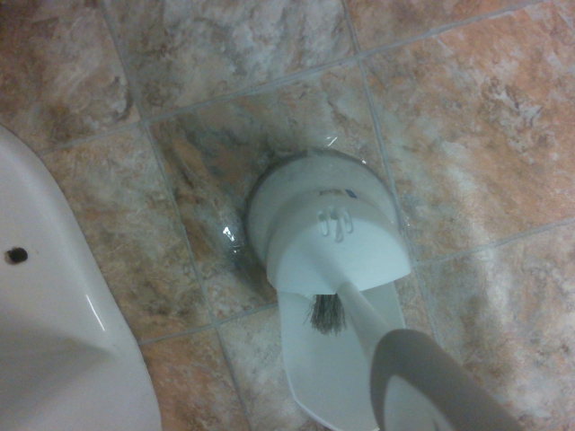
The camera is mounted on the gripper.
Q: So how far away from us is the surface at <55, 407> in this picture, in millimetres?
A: About 423 mm
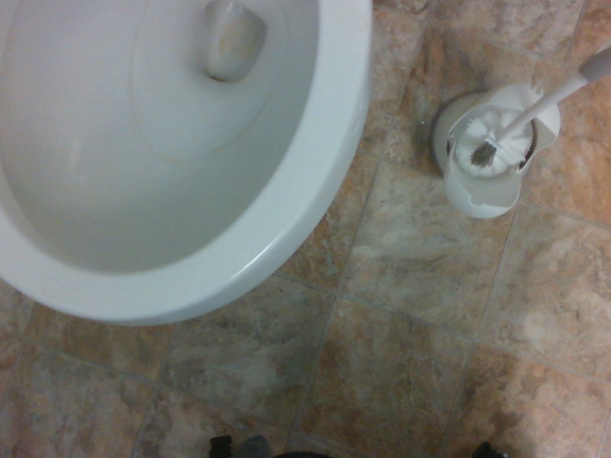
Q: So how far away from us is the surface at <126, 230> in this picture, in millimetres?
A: About 610 mm
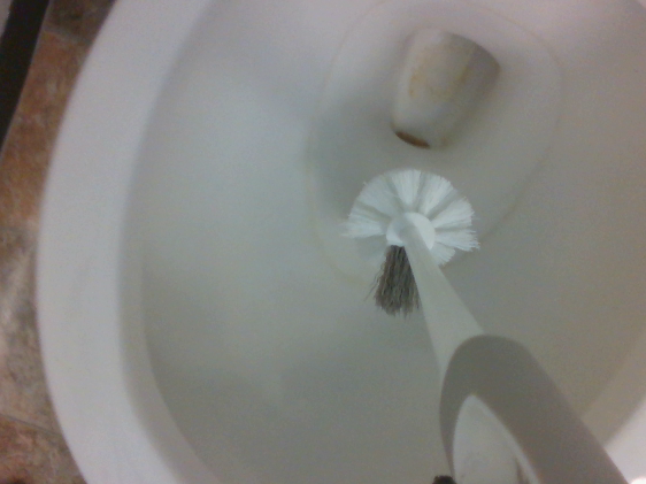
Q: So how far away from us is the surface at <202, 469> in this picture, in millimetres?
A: About 369 mm
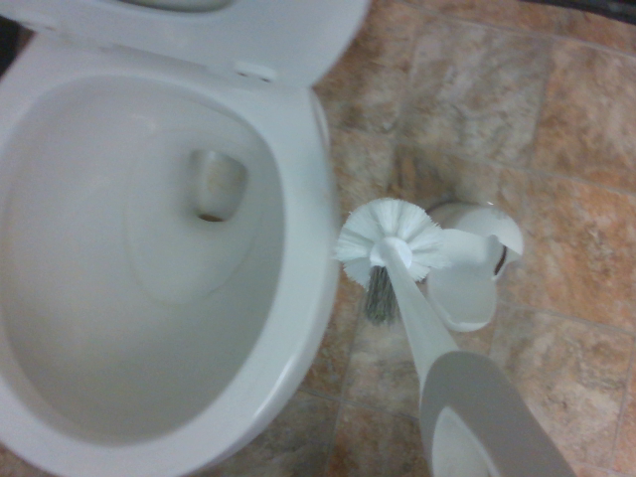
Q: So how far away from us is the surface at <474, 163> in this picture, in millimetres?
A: About 891 mm
